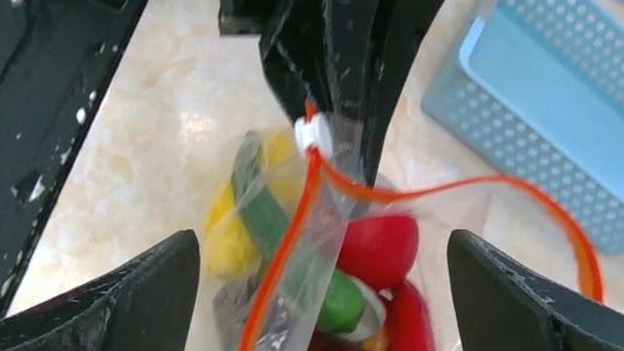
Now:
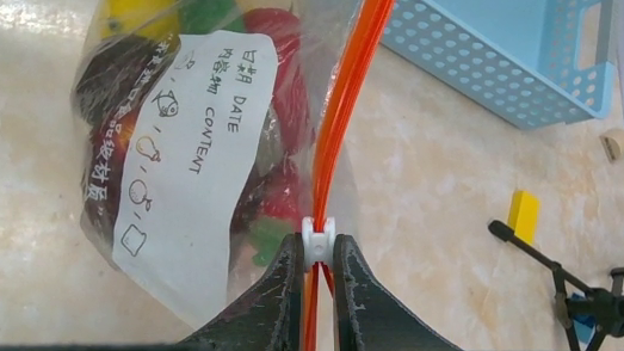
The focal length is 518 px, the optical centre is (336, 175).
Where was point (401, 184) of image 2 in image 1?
hidden
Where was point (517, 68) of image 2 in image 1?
[603, 191]
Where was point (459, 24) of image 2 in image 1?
[553, 146]
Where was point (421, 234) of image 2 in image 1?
hidden
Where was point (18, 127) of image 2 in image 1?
[199, 169]
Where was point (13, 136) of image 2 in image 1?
[194, 175]
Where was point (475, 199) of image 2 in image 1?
hidden
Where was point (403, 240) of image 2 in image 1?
hidden
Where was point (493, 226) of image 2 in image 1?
hidden
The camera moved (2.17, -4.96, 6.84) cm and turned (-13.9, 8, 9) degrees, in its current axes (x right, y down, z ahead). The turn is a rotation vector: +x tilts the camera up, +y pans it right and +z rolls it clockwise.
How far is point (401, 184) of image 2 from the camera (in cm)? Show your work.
Same point in image 1: hidden, so can't triangulate
Estimated depth ≈ 44.1 cm
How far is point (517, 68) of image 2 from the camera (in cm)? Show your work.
Same point in image 1: (603, 191)
Lens distortion: small
Without the rotation = (603, 191) rotated by (13.9, -8, -9) degrees = (513, 31)
Parallax in y = 31 - 68 = -37 px
Pixels from centre = 31 - 175 = -144 px
Depth = (focal length × move down - pixels from centre × move ahead) / parallax = (518 × (-4.96) - (-144) × 6.84) / (-37) = (-2569.28 - (-984.96)) / (-37) = -1584.32 / (-37) = 42.8 cm
